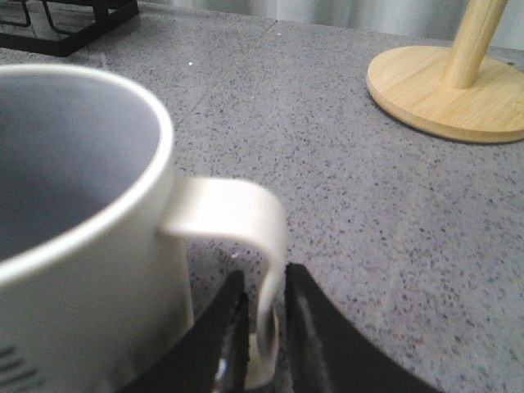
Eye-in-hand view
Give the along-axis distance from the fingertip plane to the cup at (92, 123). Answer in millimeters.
About 15 mm
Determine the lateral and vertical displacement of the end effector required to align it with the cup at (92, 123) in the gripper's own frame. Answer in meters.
0.050 m left, 0.048 m up
